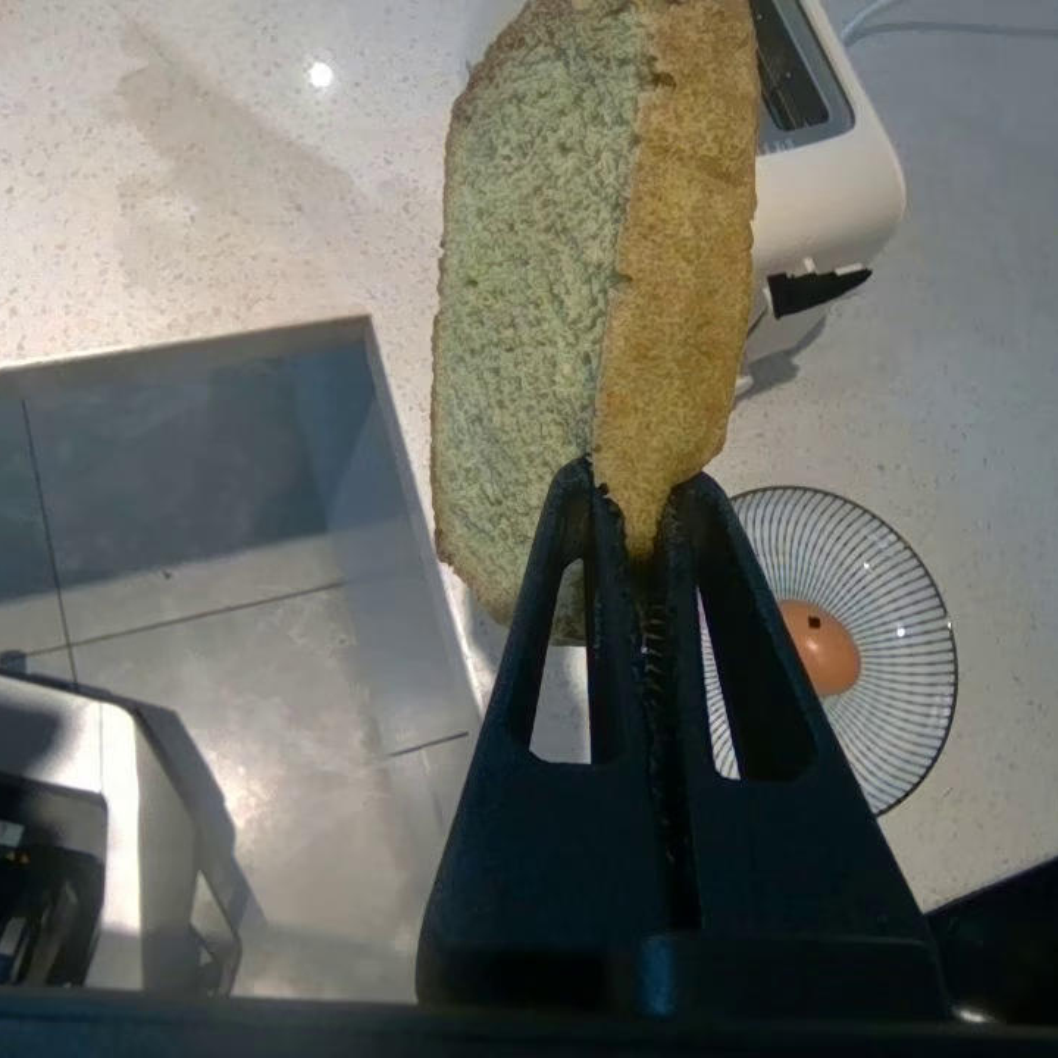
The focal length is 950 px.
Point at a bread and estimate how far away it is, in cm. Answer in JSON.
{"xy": [595, 279], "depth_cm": 12.9}
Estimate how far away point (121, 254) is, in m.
0.49
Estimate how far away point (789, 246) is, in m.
0.41
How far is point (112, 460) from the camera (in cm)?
131.2
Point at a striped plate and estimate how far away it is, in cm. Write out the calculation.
Location: (889, 648)
Edges: (810, 489), (932, 765)
Size in pixels = √((932 − 810)² + (765 − 489)²) = 302 px
True size ≈ 16.4 cm
Distance = focal length × true size / size in pixels = 950 × 16.4 / 302 = 51.6 cm
